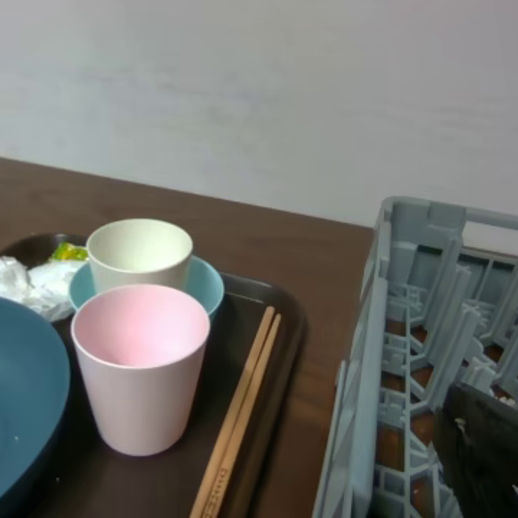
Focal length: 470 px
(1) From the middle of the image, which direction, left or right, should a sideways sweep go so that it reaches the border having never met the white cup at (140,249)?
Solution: right
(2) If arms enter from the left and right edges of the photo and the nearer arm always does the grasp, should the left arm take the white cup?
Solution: yes
